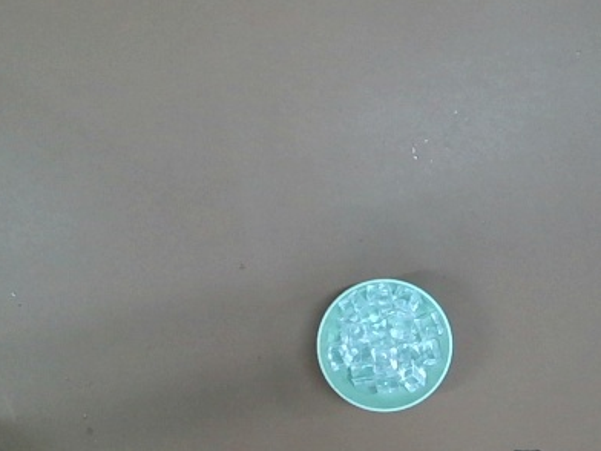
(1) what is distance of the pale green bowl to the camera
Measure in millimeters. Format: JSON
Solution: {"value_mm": 595}
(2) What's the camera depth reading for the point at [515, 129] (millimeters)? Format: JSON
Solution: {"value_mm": 599}
